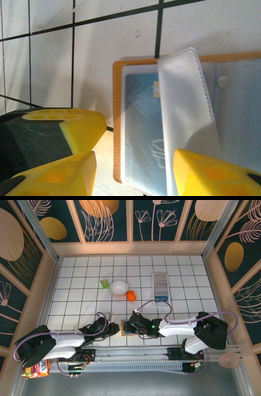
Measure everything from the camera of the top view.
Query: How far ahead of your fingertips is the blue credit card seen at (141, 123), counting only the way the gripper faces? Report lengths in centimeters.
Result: Roughly 2.9cm.
